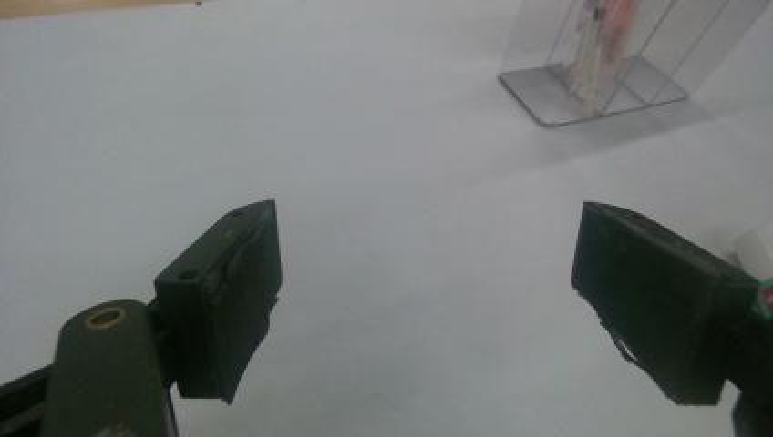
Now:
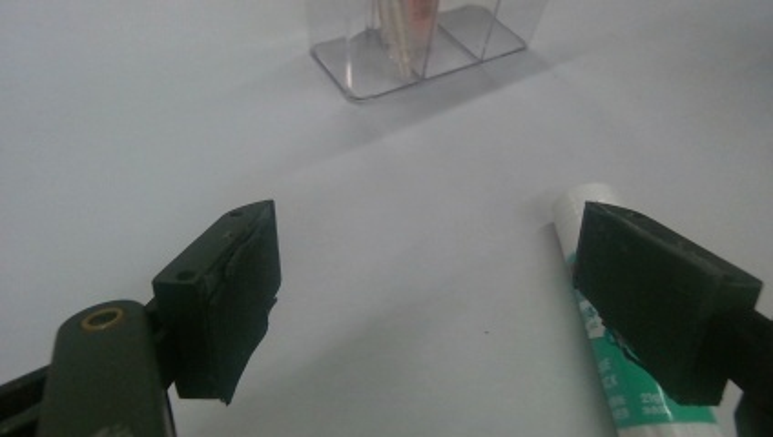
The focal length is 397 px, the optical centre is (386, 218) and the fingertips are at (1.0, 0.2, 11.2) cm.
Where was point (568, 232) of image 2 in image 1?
[754, 264]
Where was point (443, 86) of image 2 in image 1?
[617, 123]
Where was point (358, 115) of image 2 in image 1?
[546, 139]
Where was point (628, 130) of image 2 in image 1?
out of view
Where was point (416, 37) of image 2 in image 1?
[604, 79]
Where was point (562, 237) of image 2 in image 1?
[747, 267]
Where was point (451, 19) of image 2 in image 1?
[626, 67]
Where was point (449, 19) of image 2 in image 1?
[625, 67]
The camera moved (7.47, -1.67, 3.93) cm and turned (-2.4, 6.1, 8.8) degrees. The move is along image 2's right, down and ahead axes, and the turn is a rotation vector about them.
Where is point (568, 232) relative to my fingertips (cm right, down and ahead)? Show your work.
In image 1: (754, 264)
Lens distortion: small
Corrected for the turn = (754, 264) rotated by (2.4, -6.1, -8.8) degrees = (683, 195)
Disparity in x = 683 − 568 = 115 px
Pixels from centre = 683 − 386 = 297 px
Depth = (focal length × move right − pixels from centre × move ahead) ÷ disparity = (397 × 7.47 − 297 × 3.93) ÷ 115 = (2965.59 − 1167.21) ÷ 115 = 1798.38 ÷ 115 = 15.6 cm
Right of the camera = (x − centre x) × depth ÷ focal length = (568 − 386) × 15.6 ÷ 397 = 7.2 cm
Down from the camera = (y − centre y) × depth ÷ focal length = (232 − 218) × 15.6 ÷ 397 = 0.6 cm
Offset = (right, down, depth) − fingertips = (7.2, 0.6, 15.6) − (1.0, 0.2, 11.2) = (6.2, 0.4, 4.4) cm
Between the fingers? no
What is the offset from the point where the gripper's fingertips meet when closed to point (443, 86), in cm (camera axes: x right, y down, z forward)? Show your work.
In image 1: (617, 123)
Lens distortion: small
Corrected for the turn = (617, 123) rotated by (2.4, -6.1, -8.8) degrees = (549, 81)
Disparity in x = 549 − 443 = 106 px
Pixels from centre = 549 − 386 = 163 px
Depth = (focal length × move right − pixels from centre × move ahead) ÷ disparity = (397 × 7.47 − 163 × 3.93) ÷ 106 = (2965.59 − 640.59) ÷ 106 = 2325 ÷ 106 = 21.9 cm
Right of the camera = (x − centre x) × depth ÷ focal length = (443 − 386) × 21.9 ÷ 397 = 3.1 cm
Down from the camera = (y − centre y) × depth ÷ focal length = (86 − 218) × 21.9 ÷ 397 = -7.3 cm
Offset = (right, down, depth) − fingertips = (3.1, -7.3, 21.9) − (1.0, 0.2, 11.2) = (2.1, -7.5, 10.7) cm
Between the fingers? no
